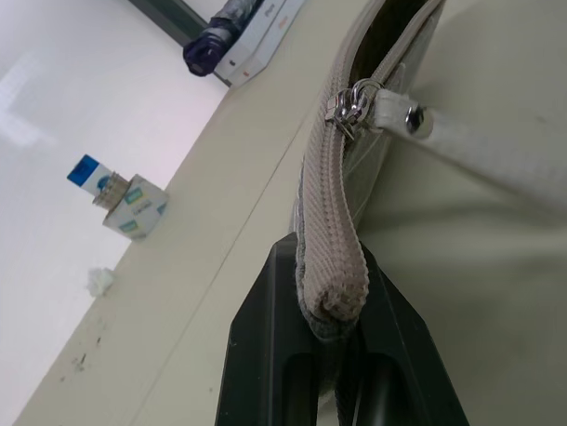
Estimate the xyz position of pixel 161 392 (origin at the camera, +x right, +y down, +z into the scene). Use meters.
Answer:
(-0.090, 0.132, 0.265)

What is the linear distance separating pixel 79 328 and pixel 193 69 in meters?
0.45

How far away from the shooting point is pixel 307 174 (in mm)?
73

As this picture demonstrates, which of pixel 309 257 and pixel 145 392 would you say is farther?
pixel 145 392

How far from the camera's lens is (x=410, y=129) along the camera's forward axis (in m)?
0.08

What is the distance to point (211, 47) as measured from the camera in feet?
1.83

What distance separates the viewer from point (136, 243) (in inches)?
23.41

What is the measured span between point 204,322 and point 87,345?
0.31m

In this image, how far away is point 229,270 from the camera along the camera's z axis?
0.29 meters

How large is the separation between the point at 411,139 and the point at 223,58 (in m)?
0.56

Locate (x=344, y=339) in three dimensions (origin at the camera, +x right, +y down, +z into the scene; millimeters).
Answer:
(10, 21, 62)

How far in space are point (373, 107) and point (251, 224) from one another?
0.746 feet

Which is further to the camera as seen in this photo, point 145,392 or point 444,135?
point 145,392

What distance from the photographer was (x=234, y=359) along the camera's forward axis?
58 millimetres

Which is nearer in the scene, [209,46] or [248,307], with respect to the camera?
[248,307]

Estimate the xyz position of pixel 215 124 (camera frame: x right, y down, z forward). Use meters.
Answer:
(-0.119, -0.155, 0.636)

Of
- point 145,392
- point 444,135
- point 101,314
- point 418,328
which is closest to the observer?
point 418,328

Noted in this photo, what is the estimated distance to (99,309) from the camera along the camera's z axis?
543mm

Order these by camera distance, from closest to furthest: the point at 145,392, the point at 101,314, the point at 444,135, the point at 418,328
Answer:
1. the point at 418,328
2. the point at 444,135
3. the point at 145,392
4. the point at 101,314

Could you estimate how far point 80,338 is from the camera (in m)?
0.54

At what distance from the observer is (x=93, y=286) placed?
1.899ft
